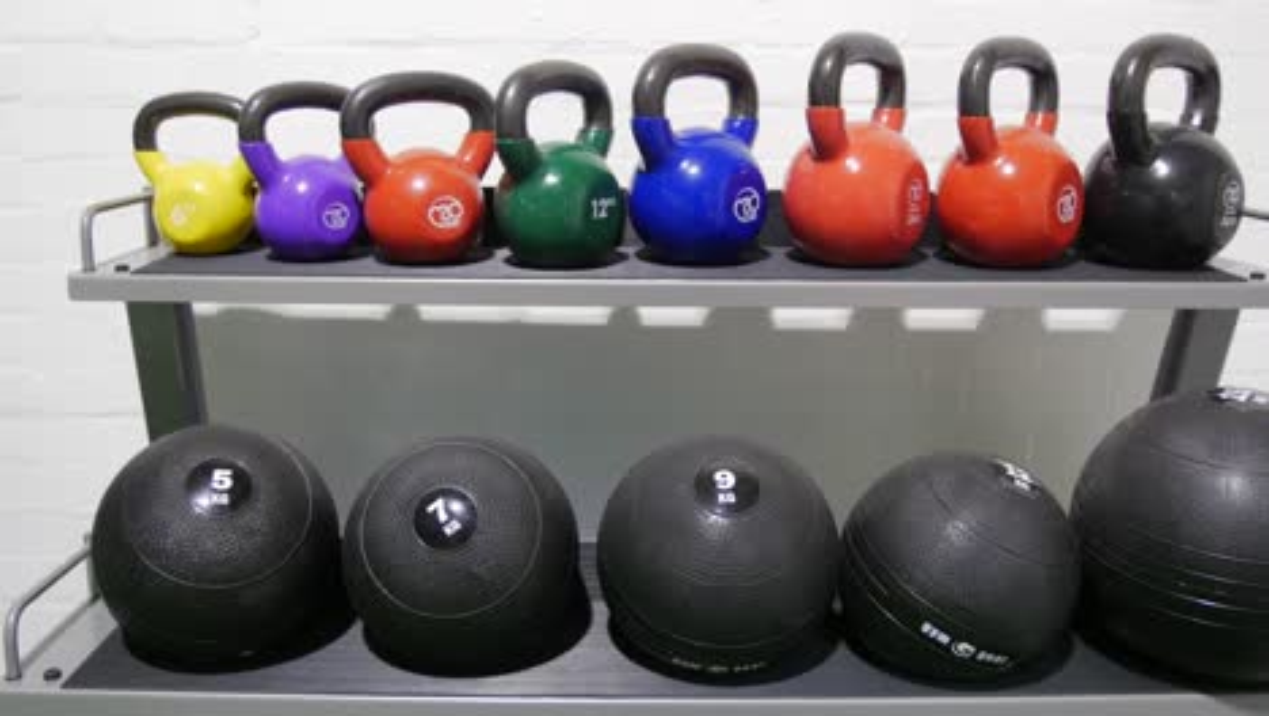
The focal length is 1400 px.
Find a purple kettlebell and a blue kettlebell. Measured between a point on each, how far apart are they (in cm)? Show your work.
Purple kettlebell: at (299, 183), depth ≈ 154.5 cm
Blue kettlebell: at (698, 164), depth ≈ 150.3 cm
Offset in the image plane ≈ 43.9 cm
Depth offset = 154.5 - 150.3 = 4.2 cm
Total distance = sqrt(offset in the image plane^2 + depth offset^2) = sqrt(43.9^2 + 4.2^2) = 44.1 cm
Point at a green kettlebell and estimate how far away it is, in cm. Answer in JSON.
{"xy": [557, 174], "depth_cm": 150.1}
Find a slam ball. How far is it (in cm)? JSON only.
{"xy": [218, 549], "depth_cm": 146.6}
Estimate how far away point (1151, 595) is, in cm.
145.7
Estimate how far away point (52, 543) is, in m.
2.063
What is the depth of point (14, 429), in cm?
199.8
